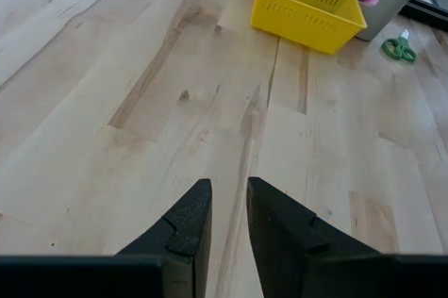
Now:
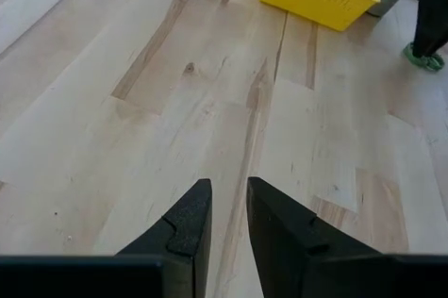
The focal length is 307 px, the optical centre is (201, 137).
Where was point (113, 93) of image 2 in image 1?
[110, 123]
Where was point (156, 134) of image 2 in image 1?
[152, 162]
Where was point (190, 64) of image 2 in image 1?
[185, 92]
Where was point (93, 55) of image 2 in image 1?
[91, 85]
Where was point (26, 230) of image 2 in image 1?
hidden
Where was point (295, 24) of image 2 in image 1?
[287, 49]
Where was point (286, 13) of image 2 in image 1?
[278, 39]
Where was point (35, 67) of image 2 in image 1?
[34, 98]
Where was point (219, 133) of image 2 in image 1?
[214, 160]
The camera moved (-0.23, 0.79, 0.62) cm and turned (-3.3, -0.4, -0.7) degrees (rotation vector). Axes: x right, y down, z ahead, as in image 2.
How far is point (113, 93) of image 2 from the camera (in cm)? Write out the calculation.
Same point in image 1: (110, 123)
Lens distortion: small
With the camera's turn undone = (110, 123) rotated by (3.3, 0.4, 0.7) degrees = (112, 104)
Disparity in y = 104 - 93 = 11 px
Pixels from centre = 104 - 137 = -33 px
Depth = (focal length × move down - pixels from centre × move ahead) / disparity = (307 × 0.79 - (-33) × 0.62) / 11 = (242.53 - (-20.46)) / 11 = 262.99 / 11 = 23.9 cm
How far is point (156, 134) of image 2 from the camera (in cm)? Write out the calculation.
Same point in image 1: (152, 162)
Lens distortion: small
With the camera's turn undone = (152, 162) rotated by (3.3, 0.4, 0.7) degrees = (154, 144)
Disparity in y = 144 - 134 = 10 px
Pixels from centre = 144 - 137 = 7 px
Depth = (focal length × move down - pixels from centre × move ahead) / disparity = (307 × 0.79 - 7 × 0.62) / 10 = (242.53 - 4.34) / 10 = 238.19 / 10 = 23.8 cm
